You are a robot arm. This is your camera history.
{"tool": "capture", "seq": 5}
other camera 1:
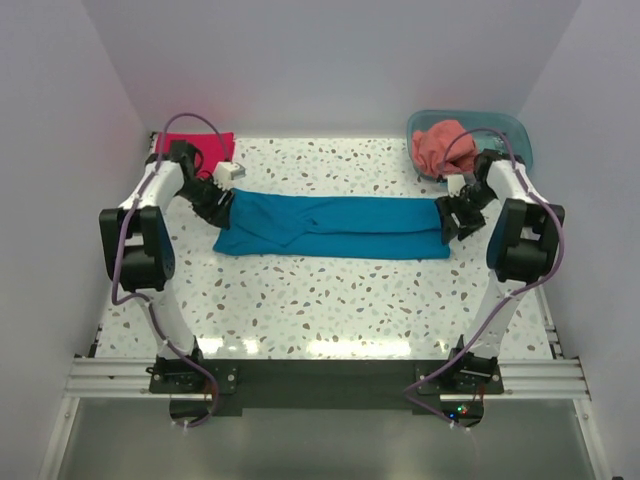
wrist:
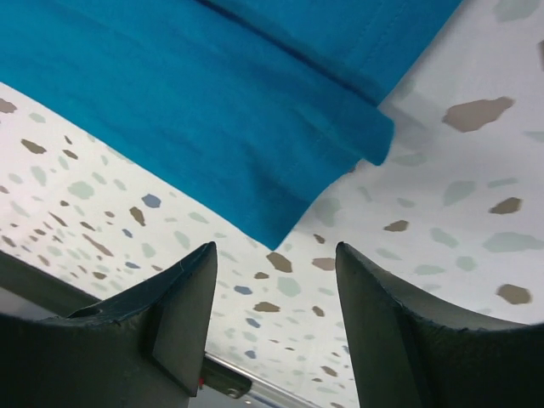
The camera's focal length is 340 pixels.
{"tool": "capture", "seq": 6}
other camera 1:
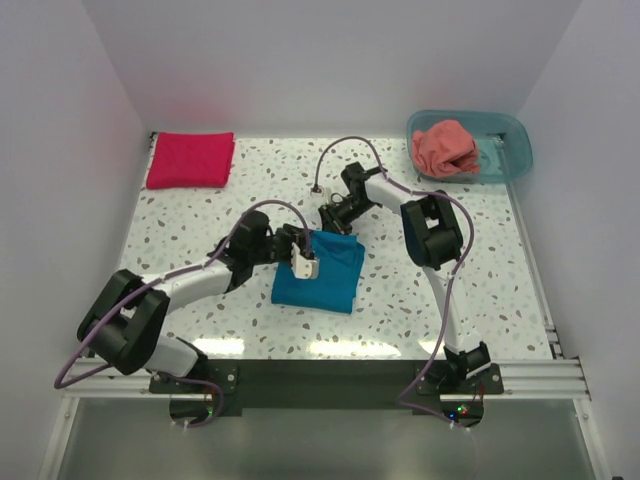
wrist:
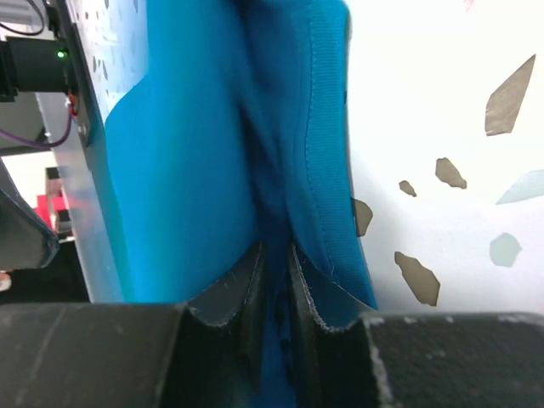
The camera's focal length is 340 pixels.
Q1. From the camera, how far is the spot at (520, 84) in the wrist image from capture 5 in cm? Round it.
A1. It's about 11 cm away.

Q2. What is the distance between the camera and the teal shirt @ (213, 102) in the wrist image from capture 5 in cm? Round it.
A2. Around 15 cm.

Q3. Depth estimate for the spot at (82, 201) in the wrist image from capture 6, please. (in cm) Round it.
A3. I'd estimate 60 cm.

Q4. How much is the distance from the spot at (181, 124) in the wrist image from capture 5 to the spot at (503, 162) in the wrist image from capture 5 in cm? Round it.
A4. Somewhere around 15 cm.

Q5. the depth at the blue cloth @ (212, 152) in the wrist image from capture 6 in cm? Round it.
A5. Close to 13 cm.

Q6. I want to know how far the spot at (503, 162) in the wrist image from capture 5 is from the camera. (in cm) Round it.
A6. Its depth is about 13 cm.

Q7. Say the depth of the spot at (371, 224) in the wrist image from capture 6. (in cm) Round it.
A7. It's about 12 cm away.

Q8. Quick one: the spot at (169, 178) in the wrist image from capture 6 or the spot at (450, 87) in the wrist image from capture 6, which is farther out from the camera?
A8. The spot at (169, 178) in the wrist image from capture 6.

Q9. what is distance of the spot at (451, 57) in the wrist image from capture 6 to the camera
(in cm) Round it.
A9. I'd say 9 cm.

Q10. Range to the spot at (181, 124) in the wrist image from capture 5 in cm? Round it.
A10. The depth is 17 cm.

